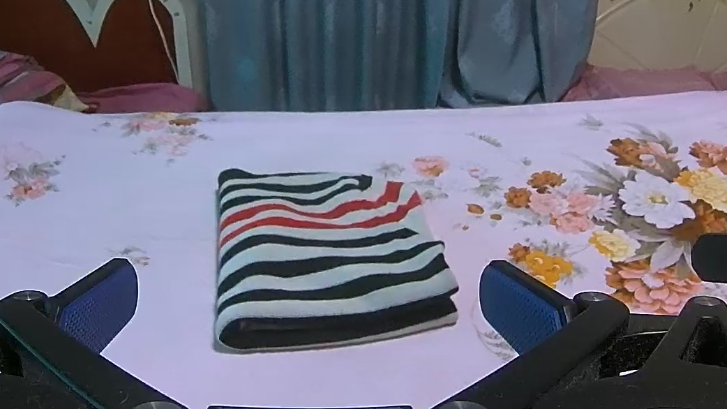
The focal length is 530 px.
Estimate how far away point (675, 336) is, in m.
0.069
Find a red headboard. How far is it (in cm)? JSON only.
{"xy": [58, 19], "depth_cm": 186.5}
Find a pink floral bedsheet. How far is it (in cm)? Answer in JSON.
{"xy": [100, 186], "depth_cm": 69.6}
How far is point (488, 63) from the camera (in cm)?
178.7
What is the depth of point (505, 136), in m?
0.817
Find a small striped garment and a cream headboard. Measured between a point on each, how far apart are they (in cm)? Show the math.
Small striped garment: pixel (327, 255), depth ≈ 49.4 cm
Cream headboard: pixel (688, 19), depth ≈ 177.7 cm
Offset across the image ≈ 172.2 cm
Depth offset = 177.7 − 49.4 = 128.3 cm
Distance = √(offset across the image² + depth offset²) = √(172.2² + 128.3²) = 214.7 cm
